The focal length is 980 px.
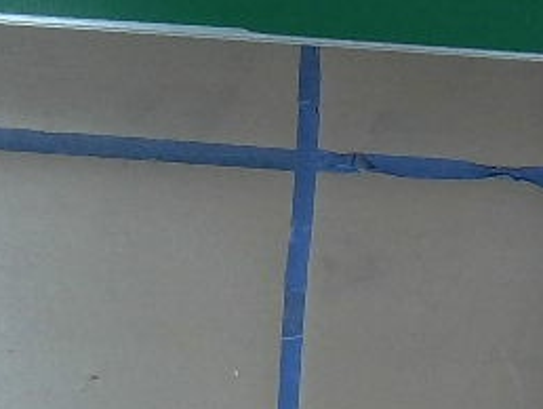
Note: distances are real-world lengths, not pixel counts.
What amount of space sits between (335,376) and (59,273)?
0.140m

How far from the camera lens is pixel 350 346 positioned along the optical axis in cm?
46.9

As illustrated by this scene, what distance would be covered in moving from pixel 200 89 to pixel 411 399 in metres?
0.179

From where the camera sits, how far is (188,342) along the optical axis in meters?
0.469

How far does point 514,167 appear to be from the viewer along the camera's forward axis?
0.463 metres

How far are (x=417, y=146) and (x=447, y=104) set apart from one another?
0.077ft

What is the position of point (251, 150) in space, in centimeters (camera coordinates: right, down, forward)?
(-0.9, -2.5, 46.2)

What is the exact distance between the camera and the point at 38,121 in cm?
46.1

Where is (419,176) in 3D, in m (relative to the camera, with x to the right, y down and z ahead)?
(0.070, -0.013, 0.462)

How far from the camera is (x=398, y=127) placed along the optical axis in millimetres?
461

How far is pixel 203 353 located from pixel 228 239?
0.185 feet

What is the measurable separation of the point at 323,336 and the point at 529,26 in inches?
6.84

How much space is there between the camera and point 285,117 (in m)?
0.461

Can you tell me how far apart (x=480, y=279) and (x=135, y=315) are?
0.546ft

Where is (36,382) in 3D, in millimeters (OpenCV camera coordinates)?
(-113, 85, 471)

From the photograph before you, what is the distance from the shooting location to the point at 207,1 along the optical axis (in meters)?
0.385

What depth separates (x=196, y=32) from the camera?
0.388 m

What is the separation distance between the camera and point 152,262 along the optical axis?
466 mm
